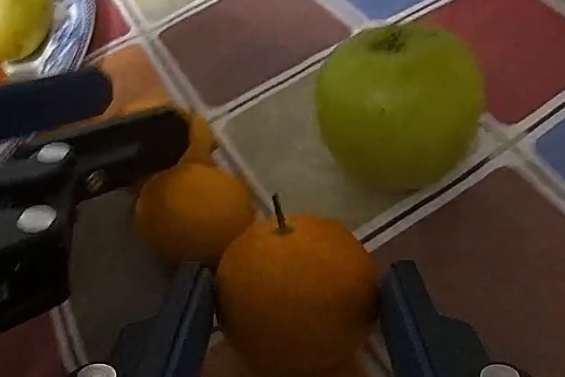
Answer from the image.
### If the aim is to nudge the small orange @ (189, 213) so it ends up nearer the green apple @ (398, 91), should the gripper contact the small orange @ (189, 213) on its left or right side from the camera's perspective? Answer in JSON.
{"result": "left"}

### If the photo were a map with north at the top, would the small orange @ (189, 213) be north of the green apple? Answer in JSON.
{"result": "no"}

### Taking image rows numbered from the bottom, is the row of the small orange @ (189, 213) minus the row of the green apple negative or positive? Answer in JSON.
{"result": "negative"}

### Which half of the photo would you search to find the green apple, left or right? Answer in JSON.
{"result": "right"}

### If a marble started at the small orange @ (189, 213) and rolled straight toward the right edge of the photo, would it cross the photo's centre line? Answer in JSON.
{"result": "yes"}

